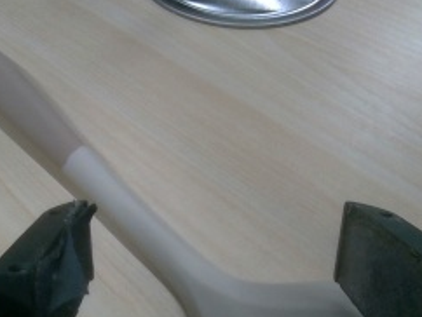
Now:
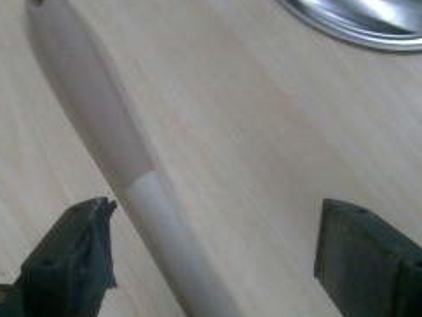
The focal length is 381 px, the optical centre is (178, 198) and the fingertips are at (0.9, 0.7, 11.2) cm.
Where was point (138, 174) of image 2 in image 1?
[69, 152]
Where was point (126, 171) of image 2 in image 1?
[62, 158]
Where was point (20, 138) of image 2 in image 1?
out of view
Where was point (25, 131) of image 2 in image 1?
out of view
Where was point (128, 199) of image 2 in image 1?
[65, 176]
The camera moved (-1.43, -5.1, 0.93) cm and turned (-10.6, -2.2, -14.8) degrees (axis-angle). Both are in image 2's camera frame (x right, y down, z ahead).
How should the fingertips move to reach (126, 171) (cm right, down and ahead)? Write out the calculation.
Same point in image 1: (62, 158)
Lens distortion: small
Corrected for the turn = (62, 158) rotated by (10.6, 2.2, 14.8) degrees = (97, 58)
Disparity in y = 58 - 171 = -113 px
Pixels from centre = 58 - 198 = -140 px
Depth = (focal length * move down - pixels from centre * move ahead) / disparity = (381 * (-5.1) - (-140) * 0.93) / (-113) = (-1943.1 - (-130.2)) / (-113) = -1812.9 / (-113) = 16.0 cm
Right of the camera = (x - centre x) * depth / focal length = (126 - 178) * 16.0 / 381 = -2.2 cm
Down from the camera = (y - centre y) * depth / focal length = (171 - 198) * 16.0 / 381 = -1.1 cm
Offset = (right, down, depth) - fingertips = (-2.2, -1.1, 16.0) - (0.9, 0.7, 11.2) = (-3.1, -1.8, 4.8) cm
If I closed now, would that point be between the fingertips? no
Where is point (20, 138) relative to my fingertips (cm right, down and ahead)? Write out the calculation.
Same point in image 1: out of view, so can't triangulate
Estimated depth ≈ 16.4 cm
Right of the camera = (x - centre x) * depth / focal length = (20 - 178) * 16.4 / 381 = -6.8 cm
Down from the camera = (y - centre y) * depth / focal length = (138 - 198) * 16.4 / 381 = -2.6 cm
Offset = (right, down, depth) - fingertips = (-6.8, -2.6, 16.4) - (0.9, 0.7, 11.2) = (-7.7, -3.3, 5.2) cm
If I closed now, would that point be between the fingertips? no
